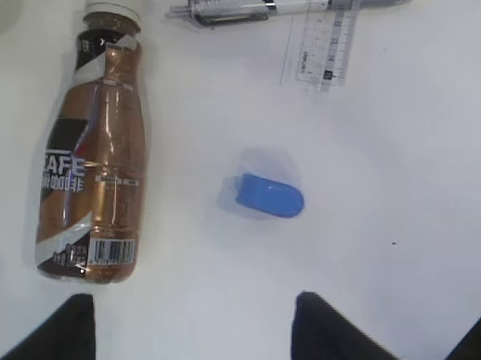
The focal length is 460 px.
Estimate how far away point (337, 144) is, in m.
0.285
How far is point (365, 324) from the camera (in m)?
0.290
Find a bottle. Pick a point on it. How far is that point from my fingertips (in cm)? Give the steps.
Where the fingertips would meet: at (193, 326), depth ≈ 12.0 cm
Bottle: at (96, 155), depth ≈ 24.1 cm
Ahead = object depth - fingertip depth = 24.1 - 12.0 = 12.1 cm
Right of the fingertips ≈ -4.9 cm
Down from the fingertips ≈ -5.8 cm
Total distance = sqrt(ahead^2 + right^2 + down^2) = sqrt(12.1^2 + (-4.9)^2 + (-5.8)^2) = 14.3 cm
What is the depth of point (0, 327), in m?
0.308
